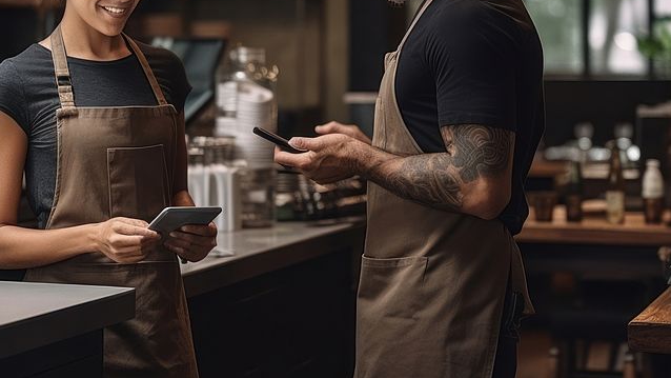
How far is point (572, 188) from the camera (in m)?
5.29
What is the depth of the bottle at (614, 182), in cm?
525.8
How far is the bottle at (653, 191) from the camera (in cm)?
520.3
